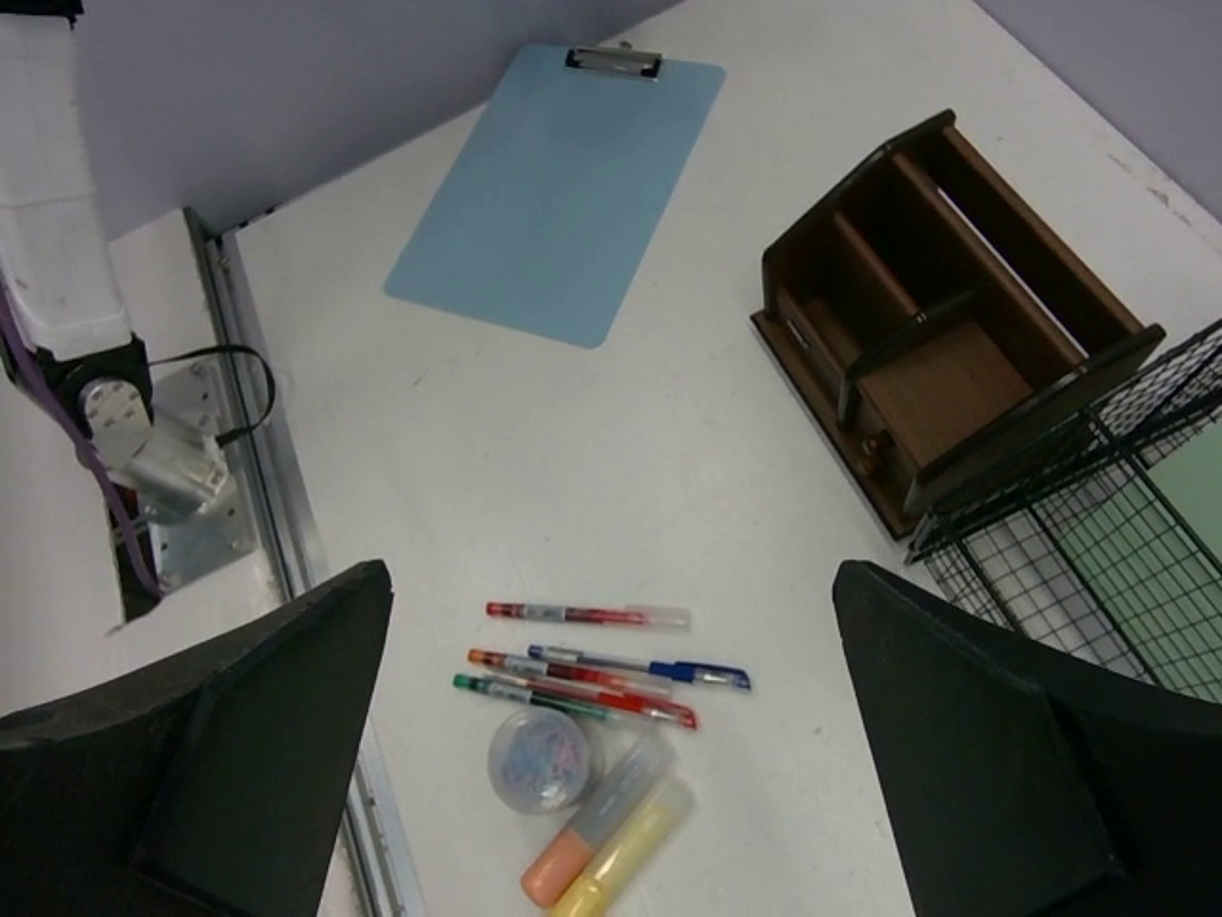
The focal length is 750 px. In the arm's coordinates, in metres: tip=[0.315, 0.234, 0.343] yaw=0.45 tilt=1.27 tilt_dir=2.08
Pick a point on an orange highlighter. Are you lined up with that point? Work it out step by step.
Orange highlighter: pixel (638, 772)
Going straight down, the gripper lands at: (722, 729)
Offset right in the picture: about -0.053 m
Offset up in the picture: about -0.024 m
Picture right, in the arm's axes = (cos(yaw), sin(yaw)) = (cos(0.45), sin(0.45)) = (0.900, 0.435)
Picture up, in the arm's axes = (-sin(yaw), cos(yaw)) = (-0.435, 0.900)
Move = offset right * picture right + offset up * picture up = -0.053 * (0.900, 0.435) + (-0.024) * (-0.435, 0.900) = (-0.037, -0.045) m
New position = tip + move = (0.315, 0.234) + (-0.037, -0.045) = (0.278, 0.189) m
Length of the move = sqrt((-0.037)^2 + (-0.045)^2) = 0.058 m
Lined up (within 0.02 m)? 0.058 >= 0.02, so no
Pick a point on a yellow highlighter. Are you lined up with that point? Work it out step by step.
Yellow highlighter: pixel (663, 810)
Going straight down, the gripper lands at: (722, 729)
Offset right in the picture: about -0.038 m
Offset up in the picture: about -0.046 m
Picture right, in the arm's axes = (cos(yaw), sin(yaw)) = (cos(0.45), sin(0.45)) = (0.900, 0.435)
Picture up, in the arm's axes = (-sin(yaw), cos(yaw)) = (-0.435, 0.900)
Move = offset right * picture right + offset up * picture up = -0.038 * (0.900, 0.435) + (-0.046) * (-0.435, 0.900) = (-0.014, -0.058) m
New position = tip + move = (0.315, 0.234) + (-0.014, -0.058) = (0.301, 0.176) m
Length of the move = sqrt((-0.014)^2 + (-0.058)^2) = 0.060 m
Lined up (within 0.02 m)? 0.060 >= 0.02, so no
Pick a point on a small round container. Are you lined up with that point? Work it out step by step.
Small round container: pixel (541, 755)
Going straight down, the gripper lands at: (722, 729)
Offset right in the picture: about -0.104 m
Offset up in the picture: about -0.015 m
Picture right, in the arm's axes = (cos(yaw), sin(yaw)) = (cos(0.45), sin(0.45)) = (0.900, 0.435)
Picture up, in the arm's axes = (-sin(yaw), cos(yaw)) = (-0.435, 0.900)
Move = offset right * picture right + offset up * picture up = -0.104 * (0.900, 0.435) + (-0.015) * (-0.435, 0.900) = (-0.087, -0.059) m
New position = tip + move = (0.315, 0.234) + (-0.087, -0.059) = (0.228, 0.175) m
Length of the move = sqrt((-0.087)^2 + (-0.059)^2) = 0.105 m
Lined up (within 0.02 m)? 0.105 >= 0.02, so no
